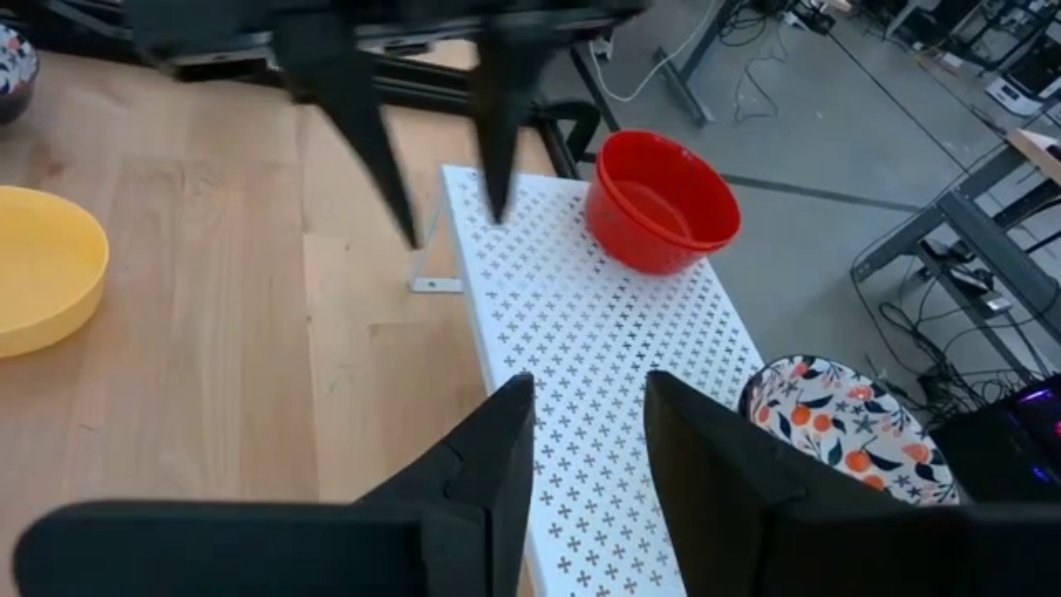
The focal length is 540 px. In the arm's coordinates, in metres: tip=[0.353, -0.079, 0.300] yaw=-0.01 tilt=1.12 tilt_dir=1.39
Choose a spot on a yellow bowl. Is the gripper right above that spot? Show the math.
Yellow bowl: at (53, 237)
Where the gripper would land: below the picture
Gap right in the picture ~ -0.275 m
Gap up in the picture ~ 0.221 m
Picture right, in the arm's axes = (cos(yaw), sin(yaw)) = (cos(-0.01), sin(-0.01)) = (1.000, -0.010)
Picture up, in the arm's axes = (-sin(yaw), cos(yaw)) = (0.010, 1.000)
Move = gap right * picture right + gap up * picture up = -0.275 * (1.000, -0.010) + 0.221 * (0.010, 1.000) = (-0.273, 0.224) m
New position = tip + move = (0.353, -0.079) + (-0.273, 0.224) = (0.080, 0.145) m
Length of the move = sqrt((-0.273)**2 + 0.224**2) = 0.353 m
Lined up (within 0.02 m)? 0.353 >= 0.02, so no
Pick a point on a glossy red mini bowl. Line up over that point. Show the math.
Glossy red mini bowl: at (660, 204)
Where the gripper would land: below the picture
Gap right in the picture ~ 0.155 m
Gap up in the picture ~ 0.308 m
Picture right, in the arm's axes = (cos(yaw), sin(yaw)) = (cos(-0.01), sin(-0.01)) = (1.000, -0.010)
Picture up, in the arm's axes = (-sin(yaw), cos(yaw)) = (0.010, 1.000)
Move = gap right * picture right + gap up * picture up = 0.155 * (1.000, -0.010) + 0.308 * (0.010, 1.000) = (0.158, 0.306) m
New position = tip + move = (0.353, -0.079) + (0.158, 0.306) = (0.511, 0.227) m
Length of the move = sqrt(0.158**2 + 0.306**2) = 0.344 m
Lined up before the move (within 0.02 m)? 0.344 >= 0.02, so no
